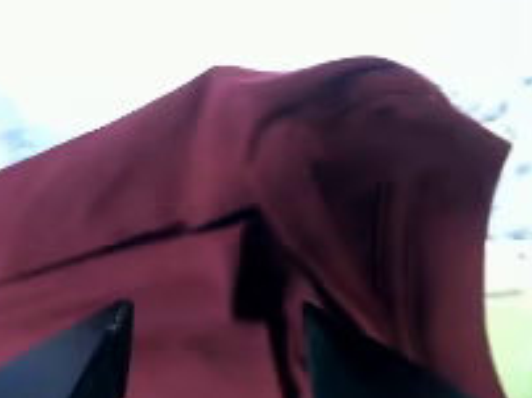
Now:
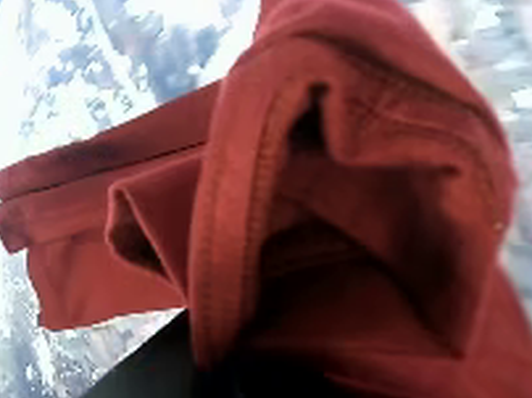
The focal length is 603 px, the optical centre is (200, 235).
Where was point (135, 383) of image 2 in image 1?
on the gripper
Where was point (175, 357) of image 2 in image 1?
on the gripper
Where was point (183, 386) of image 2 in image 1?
on the gripper
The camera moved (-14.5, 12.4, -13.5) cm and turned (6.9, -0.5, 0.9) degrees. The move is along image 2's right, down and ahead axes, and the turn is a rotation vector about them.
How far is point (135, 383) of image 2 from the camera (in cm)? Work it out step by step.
Same point in image 1: it moves with the camera, so can't triangulate
Depth by eye ~ 11.4 cm
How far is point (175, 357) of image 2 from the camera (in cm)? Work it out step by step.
Same point in image 1: it moves with the camera, so can't triangulate
Depth by eye ~ 12.8 cm
